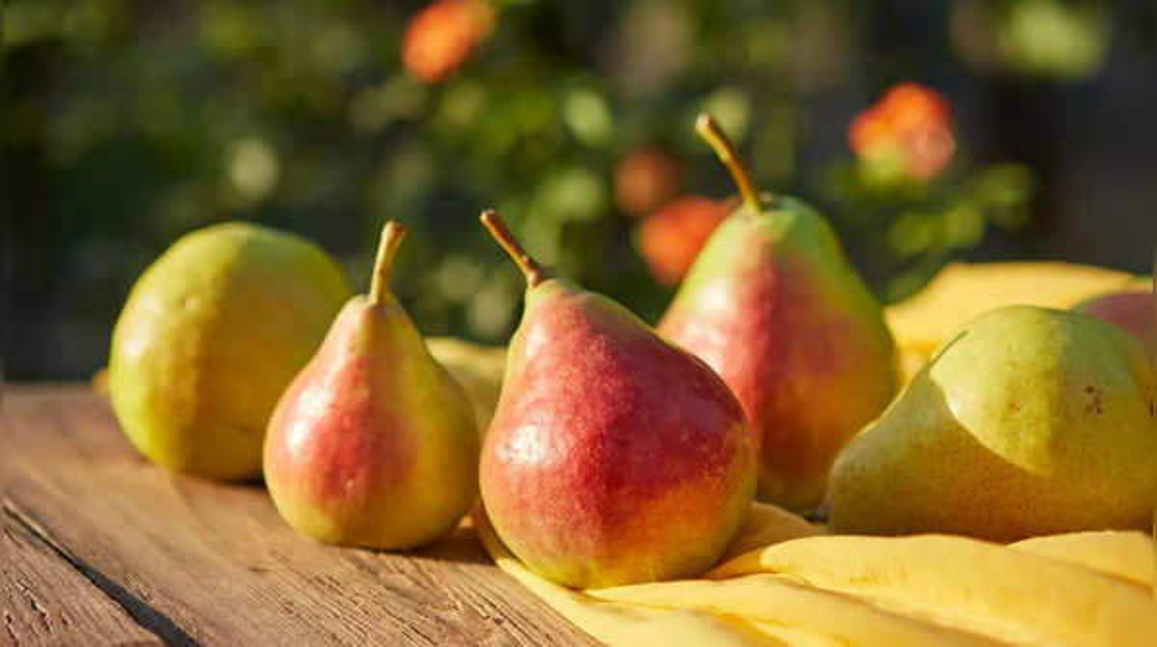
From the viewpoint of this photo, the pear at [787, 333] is 0.648 m away.
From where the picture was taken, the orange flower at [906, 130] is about 1.070 m away.
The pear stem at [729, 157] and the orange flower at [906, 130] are 0.435 m apart.
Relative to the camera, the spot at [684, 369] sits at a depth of 0.586 m.
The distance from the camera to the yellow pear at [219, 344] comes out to 0.695 m.
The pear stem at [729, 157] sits 0.652 m from the camera.
